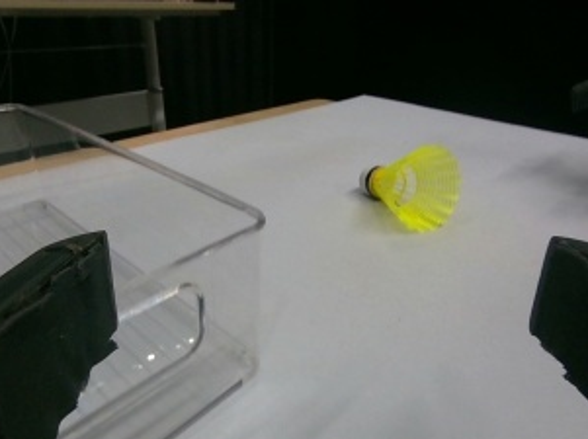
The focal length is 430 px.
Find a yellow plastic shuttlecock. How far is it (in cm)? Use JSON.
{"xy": [417, 184], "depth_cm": 33.2}
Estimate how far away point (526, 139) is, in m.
0.539
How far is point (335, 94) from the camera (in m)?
1.555
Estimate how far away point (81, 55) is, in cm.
178.4
